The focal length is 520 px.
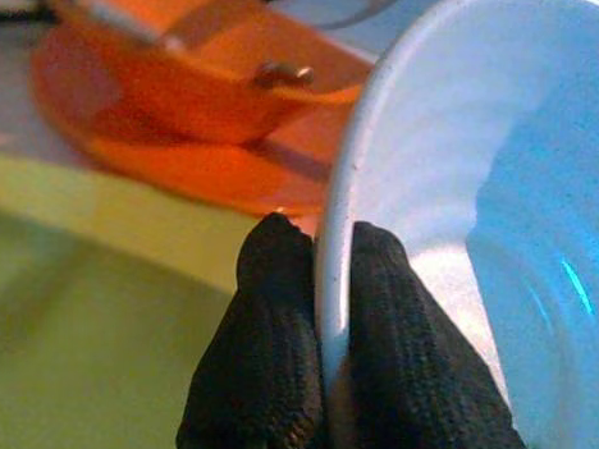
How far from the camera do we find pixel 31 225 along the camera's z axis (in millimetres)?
196

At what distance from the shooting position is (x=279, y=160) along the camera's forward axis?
317mm

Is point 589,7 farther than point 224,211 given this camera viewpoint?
No

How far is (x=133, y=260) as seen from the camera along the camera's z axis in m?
0.20

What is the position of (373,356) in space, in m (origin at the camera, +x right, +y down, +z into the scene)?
(0.009, 0.016, 0.063)

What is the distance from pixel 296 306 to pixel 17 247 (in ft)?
0.51

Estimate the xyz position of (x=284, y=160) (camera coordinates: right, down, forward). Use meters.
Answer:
(-0.009, -0.039, 0.319)

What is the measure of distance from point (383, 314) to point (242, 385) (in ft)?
0.06

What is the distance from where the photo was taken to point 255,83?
23.3cm

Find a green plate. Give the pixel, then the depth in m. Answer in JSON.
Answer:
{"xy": [18, 342], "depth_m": 0.157}

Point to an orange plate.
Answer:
(184,97)

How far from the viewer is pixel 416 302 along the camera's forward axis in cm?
6.7

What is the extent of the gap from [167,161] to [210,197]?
0.03 m

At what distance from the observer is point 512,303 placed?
6.28 inches

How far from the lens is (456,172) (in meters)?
0.14

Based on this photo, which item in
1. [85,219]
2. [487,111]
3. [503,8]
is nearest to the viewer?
[503,8]

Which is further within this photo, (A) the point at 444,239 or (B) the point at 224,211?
(B) the point at 224,211

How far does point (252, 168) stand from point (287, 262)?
22.8cm

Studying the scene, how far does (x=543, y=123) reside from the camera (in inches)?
5.82
